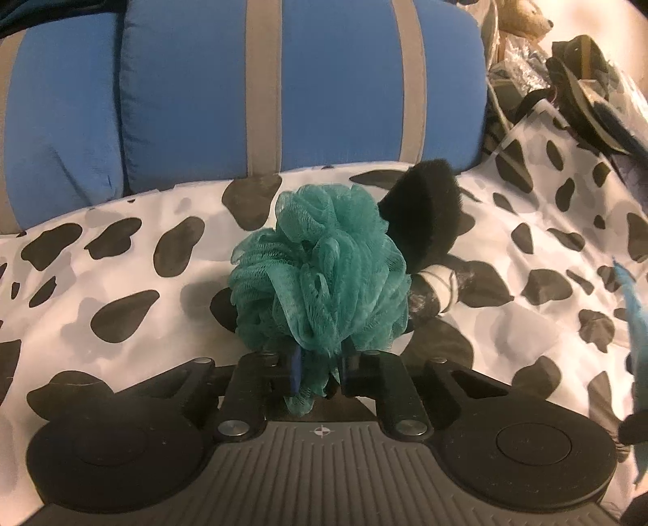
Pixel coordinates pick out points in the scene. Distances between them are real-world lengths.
The direct distance between point x=155, y=97 and point x=216, y=185 works out to 14.5 cm.
The distance between the lens and point x=139, y=121 is 29.3 cm.
Seen from the camera, point x=453, y=64 lies at a depth of 37.1 cm.
Comparing point x=195, y=188 with point x=487, y=366, the object at greater depth is point x=195, y=188.
The distance from the camera to point x=95, y=179 is 29.0 cm.
Measured in 3D, the distance from point x=195, y=188 to point x=453, y=64 is 44.2 cm.
The range from the camera to point x=155, y=97 is 28.1 cm.
